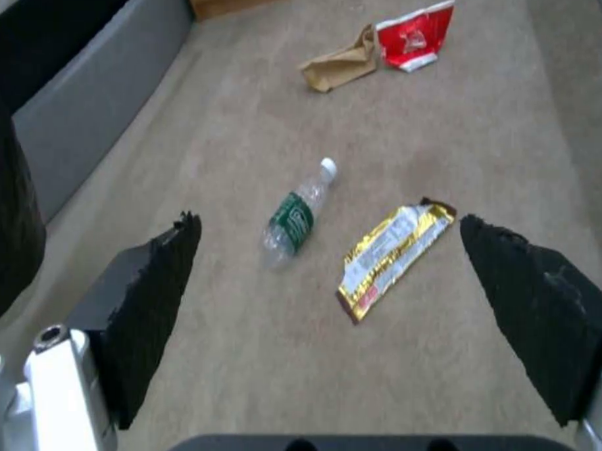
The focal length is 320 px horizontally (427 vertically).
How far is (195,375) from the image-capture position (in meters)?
0.494

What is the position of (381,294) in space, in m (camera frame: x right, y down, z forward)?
(0.119, 0.076, 0.465)

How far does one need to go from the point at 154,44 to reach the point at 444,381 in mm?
1141

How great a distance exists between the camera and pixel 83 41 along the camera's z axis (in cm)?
90.9

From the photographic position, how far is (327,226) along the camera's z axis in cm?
56.4

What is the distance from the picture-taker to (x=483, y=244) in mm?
108

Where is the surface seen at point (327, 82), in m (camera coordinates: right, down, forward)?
(0.064, -0.260, 0.773)

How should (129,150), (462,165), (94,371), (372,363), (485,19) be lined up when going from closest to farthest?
1. (94,371)
2. (372,363)
3. (462,165)
4. (485,19)
5. (129,150)

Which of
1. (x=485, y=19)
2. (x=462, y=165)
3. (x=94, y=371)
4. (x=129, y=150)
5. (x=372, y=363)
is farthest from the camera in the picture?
(x=129, y=150)

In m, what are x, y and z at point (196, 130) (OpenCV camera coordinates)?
(-0.283, -0.193, 0.870)

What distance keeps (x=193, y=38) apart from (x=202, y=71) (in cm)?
24.7

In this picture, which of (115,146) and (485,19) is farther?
(115,146)

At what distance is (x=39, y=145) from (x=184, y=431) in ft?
2.326

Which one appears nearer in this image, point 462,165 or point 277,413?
point 277,413

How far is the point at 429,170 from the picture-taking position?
0.560 metres

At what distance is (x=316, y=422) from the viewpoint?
1.333 ft

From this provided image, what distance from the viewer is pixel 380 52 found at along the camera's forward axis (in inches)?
30.76

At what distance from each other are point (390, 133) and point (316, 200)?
0.205 m

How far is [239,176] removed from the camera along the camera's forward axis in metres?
0.715

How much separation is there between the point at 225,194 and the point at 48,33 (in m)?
0.600

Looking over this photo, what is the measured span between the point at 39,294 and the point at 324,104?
0.712 m

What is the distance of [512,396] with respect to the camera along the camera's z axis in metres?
0.357

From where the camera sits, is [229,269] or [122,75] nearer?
[229,269]
